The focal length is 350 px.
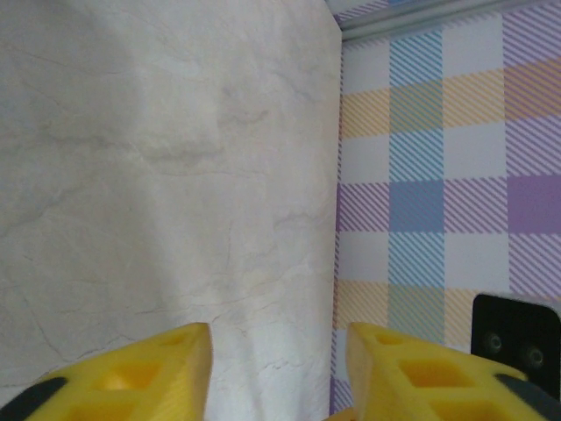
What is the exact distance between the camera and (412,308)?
0.57 meters

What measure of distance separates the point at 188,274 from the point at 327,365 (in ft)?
1.20

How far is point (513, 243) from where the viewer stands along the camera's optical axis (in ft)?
1.68

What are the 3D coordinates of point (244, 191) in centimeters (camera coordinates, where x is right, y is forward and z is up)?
(-3.1, 33.9, 2.0)

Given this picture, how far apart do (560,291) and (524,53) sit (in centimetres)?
36.1

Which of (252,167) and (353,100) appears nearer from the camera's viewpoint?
(252,167)

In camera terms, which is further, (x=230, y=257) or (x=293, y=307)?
(x=293, y=307)

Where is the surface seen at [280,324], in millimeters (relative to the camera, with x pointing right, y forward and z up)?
(5, 402, -132)

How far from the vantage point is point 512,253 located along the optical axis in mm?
510

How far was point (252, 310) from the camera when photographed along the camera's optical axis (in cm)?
35.2

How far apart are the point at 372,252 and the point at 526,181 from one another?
254 millimetres

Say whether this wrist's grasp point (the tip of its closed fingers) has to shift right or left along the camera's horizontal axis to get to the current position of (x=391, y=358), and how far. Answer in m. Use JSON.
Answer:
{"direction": "right", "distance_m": 0.023}

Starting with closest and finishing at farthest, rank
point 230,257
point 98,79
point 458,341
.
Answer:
1. point 98,79
2. point 230,257
3. point 458,341

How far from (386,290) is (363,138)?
0.28 meters

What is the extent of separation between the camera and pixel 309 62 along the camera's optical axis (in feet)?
1.60

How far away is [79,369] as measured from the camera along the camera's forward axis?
0.216ft

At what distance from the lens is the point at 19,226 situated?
0.17 m

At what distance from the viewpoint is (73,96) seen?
0.19 metres

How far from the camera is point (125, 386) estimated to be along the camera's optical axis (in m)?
0.07

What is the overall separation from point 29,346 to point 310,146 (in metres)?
0.40

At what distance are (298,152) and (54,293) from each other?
0.33 m

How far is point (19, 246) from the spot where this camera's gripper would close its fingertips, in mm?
147

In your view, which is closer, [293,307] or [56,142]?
[56,142]

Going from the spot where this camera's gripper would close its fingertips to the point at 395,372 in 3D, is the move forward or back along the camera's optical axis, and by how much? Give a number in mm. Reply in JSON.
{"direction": "back", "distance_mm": 28}

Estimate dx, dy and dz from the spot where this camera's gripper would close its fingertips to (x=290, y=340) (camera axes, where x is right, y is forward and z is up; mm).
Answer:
(18, 332, -124)

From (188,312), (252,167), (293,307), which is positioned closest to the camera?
(188,312)

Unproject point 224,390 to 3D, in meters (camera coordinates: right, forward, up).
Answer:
(-0.046, 0.308, -0.161)
